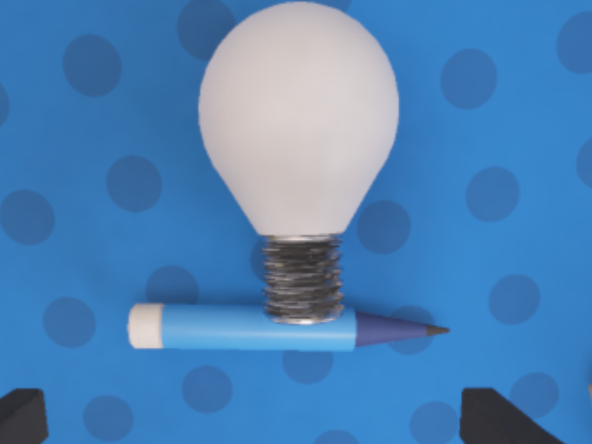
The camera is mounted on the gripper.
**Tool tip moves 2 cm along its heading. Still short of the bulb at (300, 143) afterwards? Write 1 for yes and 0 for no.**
0

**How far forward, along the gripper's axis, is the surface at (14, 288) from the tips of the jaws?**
The approach-axis offset between the TCP and the surface at (14, 288) is 5.9 cm.

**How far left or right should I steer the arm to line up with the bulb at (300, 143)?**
To be in line with the bulb at (300, 143), the fingertips should slide 1.2 cm right.

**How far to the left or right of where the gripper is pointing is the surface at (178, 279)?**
For the fingers to line up with the surface at (178, 279), the hand should shift 3.1 cm left.

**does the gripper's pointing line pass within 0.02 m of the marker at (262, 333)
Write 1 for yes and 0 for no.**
1

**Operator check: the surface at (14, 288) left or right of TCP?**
To center on the surface at (14, 288), the arm must translate left.

